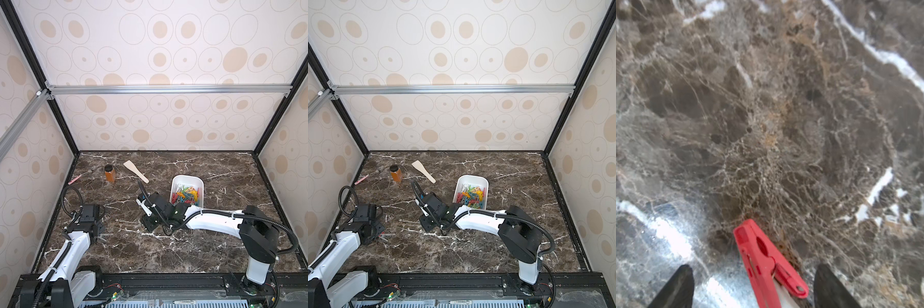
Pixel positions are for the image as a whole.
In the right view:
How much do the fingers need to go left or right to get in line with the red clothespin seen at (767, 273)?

Right: 0.008 meters

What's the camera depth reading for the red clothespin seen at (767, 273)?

0.106 meters

